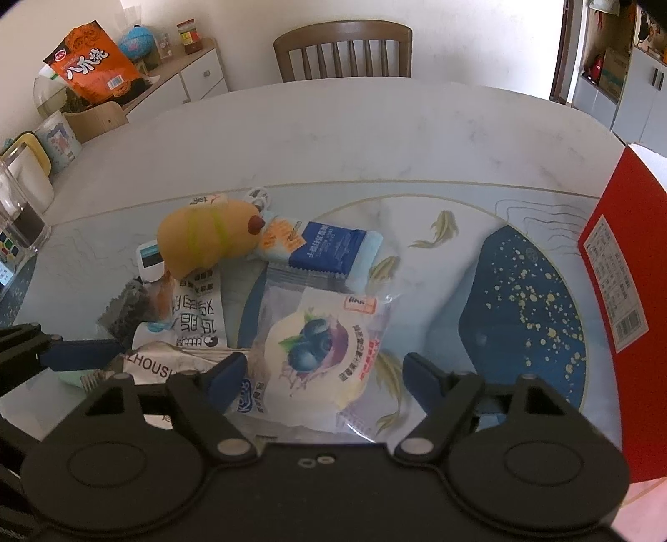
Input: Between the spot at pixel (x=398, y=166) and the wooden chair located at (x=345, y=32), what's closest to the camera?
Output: the spot at pixel (x=398, y=166)
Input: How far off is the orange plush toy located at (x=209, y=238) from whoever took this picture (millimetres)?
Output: 189 millimetres
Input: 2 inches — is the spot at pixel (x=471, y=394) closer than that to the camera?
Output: no
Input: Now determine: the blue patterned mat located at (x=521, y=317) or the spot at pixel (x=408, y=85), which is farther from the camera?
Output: the spot at pixel (x=408, y=85)
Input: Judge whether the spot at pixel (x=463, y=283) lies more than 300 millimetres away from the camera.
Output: no
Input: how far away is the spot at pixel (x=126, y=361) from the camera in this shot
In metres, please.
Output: 0.14 metres
